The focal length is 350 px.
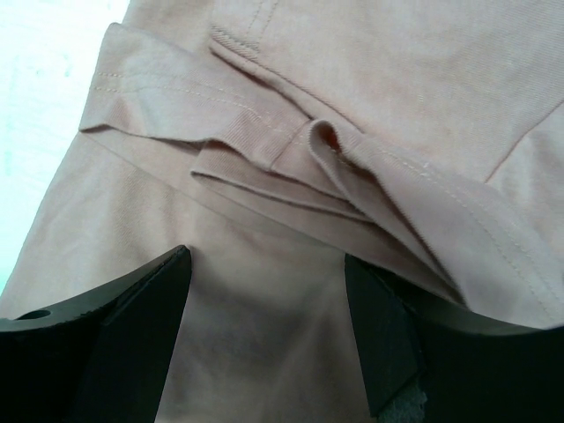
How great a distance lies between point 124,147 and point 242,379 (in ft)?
0.388

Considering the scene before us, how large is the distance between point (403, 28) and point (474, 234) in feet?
0.262

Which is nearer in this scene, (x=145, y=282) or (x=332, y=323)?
(x=145, y=282)

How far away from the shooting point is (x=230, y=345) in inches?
6.01

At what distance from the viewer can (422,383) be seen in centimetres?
7.0

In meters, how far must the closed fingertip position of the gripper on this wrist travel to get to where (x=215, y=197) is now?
0.034

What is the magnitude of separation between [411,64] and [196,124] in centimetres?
8.7

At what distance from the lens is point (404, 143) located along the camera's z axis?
127mm

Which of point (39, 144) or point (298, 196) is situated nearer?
point (298, 196)

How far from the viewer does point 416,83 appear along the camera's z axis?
0.127 metres

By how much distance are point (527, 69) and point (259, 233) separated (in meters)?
0.118

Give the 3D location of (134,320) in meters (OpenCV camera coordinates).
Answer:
(-0.040, 0.028, 0.092)

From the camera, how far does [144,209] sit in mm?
158

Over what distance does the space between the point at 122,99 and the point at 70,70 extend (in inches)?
1.63

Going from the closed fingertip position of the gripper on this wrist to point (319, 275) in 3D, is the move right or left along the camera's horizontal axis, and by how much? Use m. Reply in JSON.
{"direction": "right", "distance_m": 0.022}

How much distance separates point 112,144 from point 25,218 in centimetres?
6.6

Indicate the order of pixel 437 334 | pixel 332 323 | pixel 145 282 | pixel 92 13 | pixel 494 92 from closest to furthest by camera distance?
pixel 437 334, pixel 145 282, pixel 494 92, pixel 332 323, pixel 92 13

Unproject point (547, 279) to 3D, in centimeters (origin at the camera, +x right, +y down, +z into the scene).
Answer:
(8.7, 2.1, 11.2)

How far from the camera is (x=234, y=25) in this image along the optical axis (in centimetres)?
13.7

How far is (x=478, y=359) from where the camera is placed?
0.050 meters

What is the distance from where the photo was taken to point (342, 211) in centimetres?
13.5

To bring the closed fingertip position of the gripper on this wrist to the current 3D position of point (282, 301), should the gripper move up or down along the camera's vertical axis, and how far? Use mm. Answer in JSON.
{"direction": "down", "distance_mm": 20}

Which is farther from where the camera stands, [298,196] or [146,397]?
[298,196]

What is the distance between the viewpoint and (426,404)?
0.070 meters

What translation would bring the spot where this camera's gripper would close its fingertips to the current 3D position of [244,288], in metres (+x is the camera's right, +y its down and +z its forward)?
(-0.010, 0.015, 0.000)

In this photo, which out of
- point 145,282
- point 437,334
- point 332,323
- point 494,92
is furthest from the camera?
point 332,323

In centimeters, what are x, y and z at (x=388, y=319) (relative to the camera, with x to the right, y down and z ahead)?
(2.8, 2.7, 9.1)
